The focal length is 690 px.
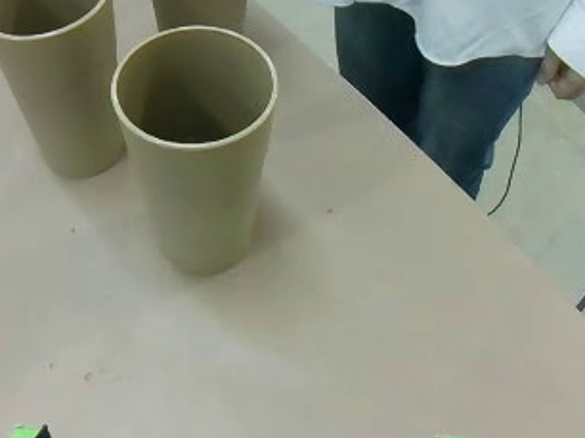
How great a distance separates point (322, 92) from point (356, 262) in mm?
158

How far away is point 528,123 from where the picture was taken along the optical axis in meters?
1.745

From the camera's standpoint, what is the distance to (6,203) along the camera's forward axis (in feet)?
1.602

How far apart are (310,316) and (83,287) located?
15.9cm

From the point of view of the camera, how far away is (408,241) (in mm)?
498

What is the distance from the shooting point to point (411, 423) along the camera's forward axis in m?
0.429

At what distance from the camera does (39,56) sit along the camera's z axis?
1.237 feet

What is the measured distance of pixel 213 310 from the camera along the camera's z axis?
459 mm

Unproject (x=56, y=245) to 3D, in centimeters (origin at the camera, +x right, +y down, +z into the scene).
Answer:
(-17.0, 1.9, 47.5)

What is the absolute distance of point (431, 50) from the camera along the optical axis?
0.712m

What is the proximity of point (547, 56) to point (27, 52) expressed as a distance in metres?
0.532

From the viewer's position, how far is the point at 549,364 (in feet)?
1.503

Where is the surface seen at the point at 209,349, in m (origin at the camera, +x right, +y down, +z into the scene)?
(-0.054, 0.086, 0.445)

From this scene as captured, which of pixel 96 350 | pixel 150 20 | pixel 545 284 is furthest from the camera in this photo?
pixel 150 20

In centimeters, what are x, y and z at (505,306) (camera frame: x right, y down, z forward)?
(15.5, 6.2, 47.8)

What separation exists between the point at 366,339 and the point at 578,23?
1.286ft

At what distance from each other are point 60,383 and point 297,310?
167mm

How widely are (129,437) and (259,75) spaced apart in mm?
236

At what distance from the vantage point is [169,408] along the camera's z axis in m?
0.422

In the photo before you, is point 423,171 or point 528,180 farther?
point 528,180

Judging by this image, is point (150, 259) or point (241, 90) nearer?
point (241, 90)

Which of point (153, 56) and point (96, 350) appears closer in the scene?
point (153, 56)

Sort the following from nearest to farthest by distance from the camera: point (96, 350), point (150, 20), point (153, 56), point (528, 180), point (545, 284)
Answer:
point (153, 56) → point (96, 350) → point (545, 284) → point (150, 20) → point (528, 180)
